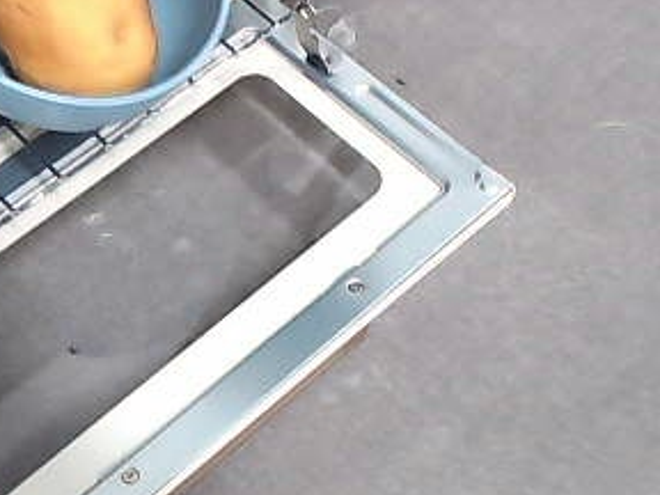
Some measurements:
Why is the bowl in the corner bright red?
It isn't red; it's blue.

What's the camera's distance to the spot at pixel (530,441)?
444 millimeters

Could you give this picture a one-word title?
Open

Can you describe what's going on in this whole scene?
A metal-framed door with a glass window, like that of a small oven, lies open above a mottled grey surface. At the upper left, a blue bowl holding a smooth yellow-orange item sits on a wire rack.

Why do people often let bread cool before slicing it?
So it slices cleanly without turning gummy.

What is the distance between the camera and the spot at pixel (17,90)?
392 millimeters

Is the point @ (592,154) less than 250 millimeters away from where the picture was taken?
no

